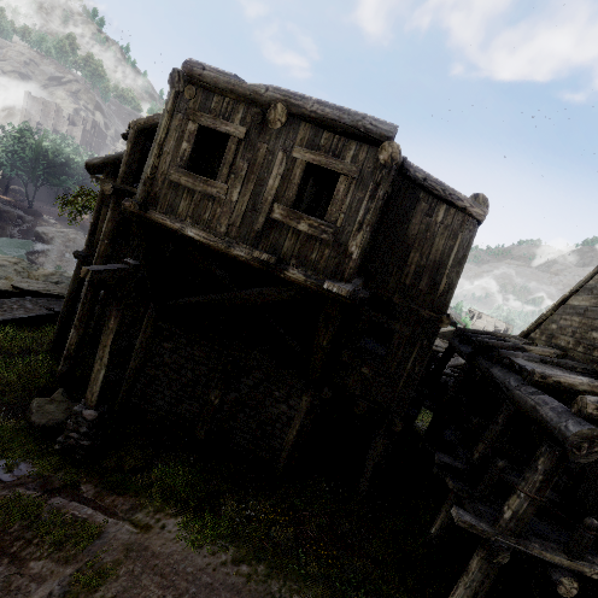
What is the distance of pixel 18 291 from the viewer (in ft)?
72.3

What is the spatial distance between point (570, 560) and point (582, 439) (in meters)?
2.09

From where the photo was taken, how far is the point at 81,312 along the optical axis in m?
11.4

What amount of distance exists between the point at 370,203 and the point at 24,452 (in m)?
8.96

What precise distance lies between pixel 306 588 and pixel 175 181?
8.37 metres

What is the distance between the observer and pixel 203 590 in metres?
6.16

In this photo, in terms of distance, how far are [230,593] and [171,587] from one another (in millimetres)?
998

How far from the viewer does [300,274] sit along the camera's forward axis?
7.58 meters

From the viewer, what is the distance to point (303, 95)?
7.61 metres

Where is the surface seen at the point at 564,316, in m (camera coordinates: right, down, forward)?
(9.20, 0.63, 13.28)

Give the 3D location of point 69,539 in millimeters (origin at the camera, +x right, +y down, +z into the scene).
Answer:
(-3971, 4167, 6394)

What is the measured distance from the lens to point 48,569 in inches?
228

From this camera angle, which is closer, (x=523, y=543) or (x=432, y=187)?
(x=523, y=543)

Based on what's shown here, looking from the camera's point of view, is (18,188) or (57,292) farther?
(18,188)

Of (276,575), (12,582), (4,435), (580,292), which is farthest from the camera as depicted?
(580,292)

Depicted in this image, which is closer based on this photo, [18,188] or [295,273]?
[295,273]

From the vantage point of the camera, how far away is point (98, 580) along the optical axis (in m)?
5.84

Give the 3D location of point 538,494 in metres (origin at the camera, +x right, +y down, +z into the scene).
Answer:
(4.03, 3.29, 6.23)

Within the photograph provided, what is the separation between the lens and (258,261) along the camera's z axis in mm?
7751

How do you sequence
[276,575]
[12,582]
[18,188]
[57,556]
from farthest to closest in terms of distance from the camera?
[18,188] → [276,575] → [57,556] → [12,582]

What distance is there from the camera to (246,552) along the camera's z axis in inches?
288

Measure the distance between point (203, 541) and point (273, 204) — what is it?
22.1 ft

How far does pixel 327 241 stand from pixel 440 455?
5.78 meters
